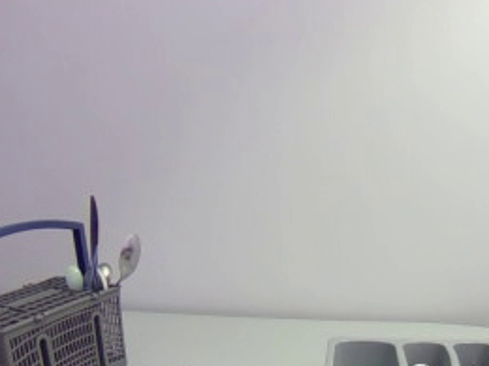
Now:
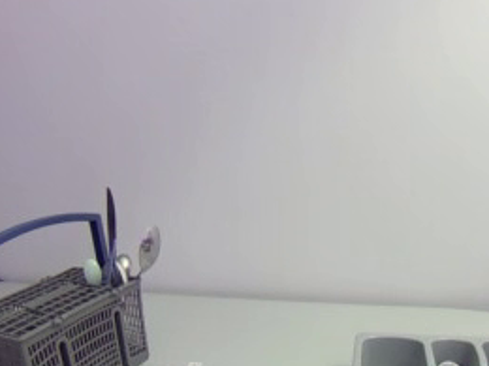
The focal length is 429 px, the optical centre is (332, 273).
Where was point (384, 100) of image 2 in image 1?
[355, 120]
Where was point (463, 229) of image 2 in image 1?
[433, 244]
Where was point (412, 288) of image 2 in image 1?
[385, 302]
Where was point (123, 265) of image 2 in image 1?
[104, 273]
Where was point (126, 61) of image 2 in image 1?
[110, 80]
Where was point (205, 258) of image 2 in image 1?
[183, 274]
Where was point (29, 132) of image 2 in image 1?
[13, 148]
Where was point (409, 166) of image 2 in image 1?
[379, 182]
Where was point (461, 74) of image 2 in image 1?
[429, 94]
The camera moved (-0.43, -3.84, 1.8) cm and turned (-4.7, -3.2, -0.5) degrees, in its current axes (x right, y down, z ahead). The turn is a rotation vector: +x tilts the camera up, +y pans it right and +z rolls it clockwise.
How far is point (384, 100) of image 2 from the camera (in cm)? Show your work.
Same point in image 1: (355, 120)
Lens distortion: too large to triangulate
Estimated depth ≈ 69.6 cm
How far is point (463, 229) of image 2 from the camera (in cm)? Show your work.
Same point in image 1: (433, 244)
Lens distortion: small
With the camera's turn undone = (433, 244) rotated by (4.7, 3.2, 0.5) degrees = (460, 209)
Shift in y = 209 − 229 = -20 px
Pixels from centre = 209 − 273 = -64 px
Depth = (focal length × move down − pixels from centre × move ahead) ÷ shift = (429 × (-3.84) − (-64) × 1.8) ÷ (-20) = (-1647.36 − (-115.2)) ÷ (-20) = -1532.16 ÷ (-20) = 76.6 cm
